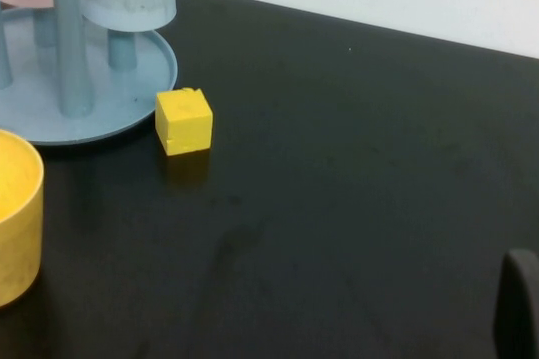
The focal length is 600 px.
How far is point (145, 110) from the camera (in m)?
0.49
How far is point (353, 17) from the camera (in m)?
0.66
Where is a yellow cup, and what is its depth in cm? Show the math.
Position in the image: (15, 173)
Endpoints: (14, 135), (14, 299)
Size in the image = 299 - 135 = 164 px
True size ≈ 9.6 cm
Depth = focal length · true size / size in the image = 600 · 9.6 / 164 = 35.1 cm
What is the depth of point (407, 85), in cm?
58.1
